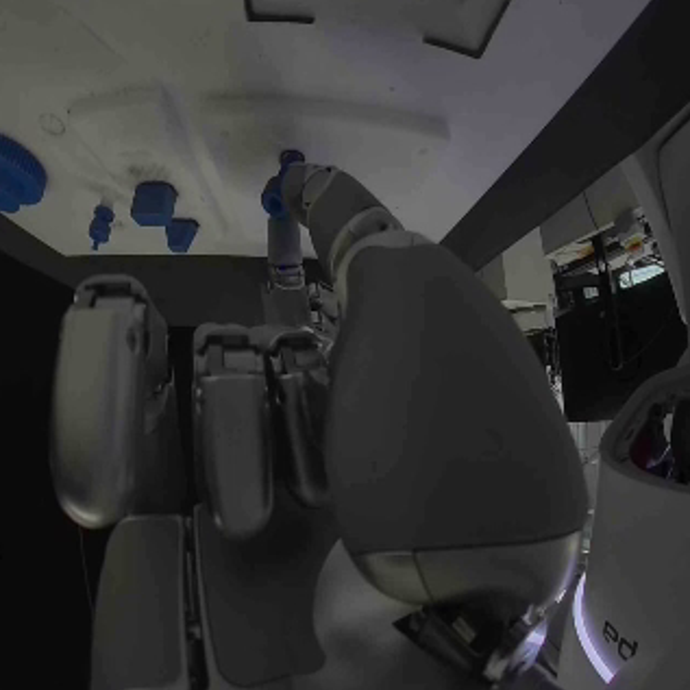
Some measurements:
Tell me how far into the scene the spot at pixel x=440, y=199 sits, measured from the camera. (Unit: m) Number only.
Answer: 0.170
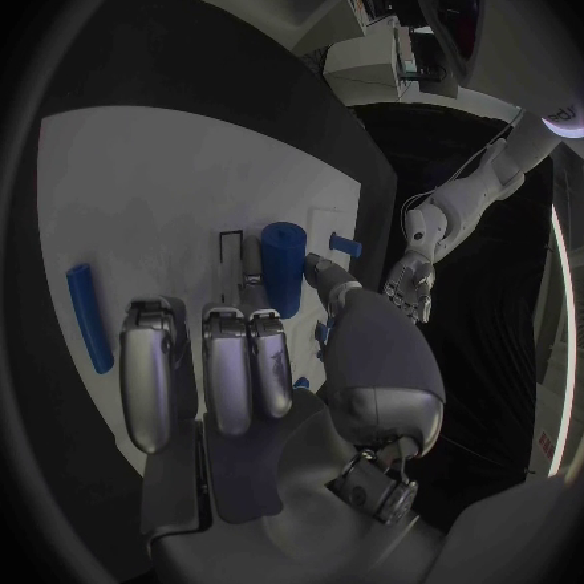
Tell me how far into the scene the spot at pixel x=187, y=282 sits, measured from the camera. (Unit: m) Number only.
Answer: 0.116
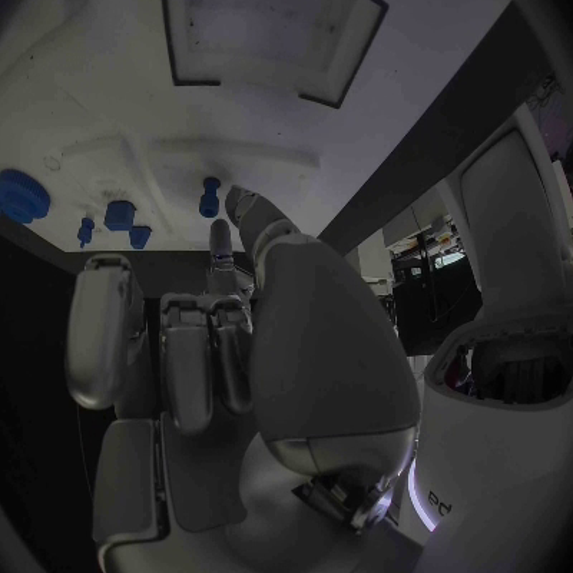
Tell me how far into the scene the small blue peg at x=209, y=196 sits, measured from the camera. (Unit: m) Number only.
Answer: 0.111
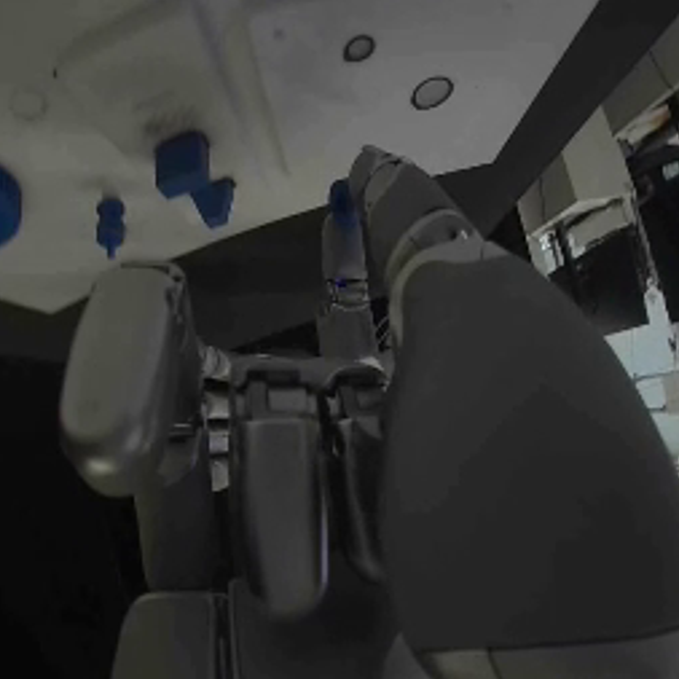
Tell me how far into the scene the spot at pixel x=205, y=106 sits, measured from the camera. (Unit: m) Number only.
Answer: 0.130
